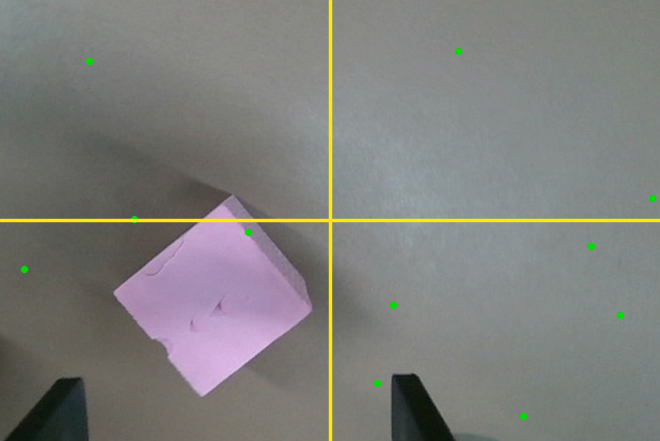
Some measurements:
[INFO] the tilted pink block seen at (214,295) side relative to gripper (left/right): Left.
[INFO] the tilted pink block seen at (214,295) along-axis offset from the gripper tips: 53 millimeters.
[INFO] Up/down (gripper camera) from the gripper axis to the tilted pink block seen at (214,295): Up.
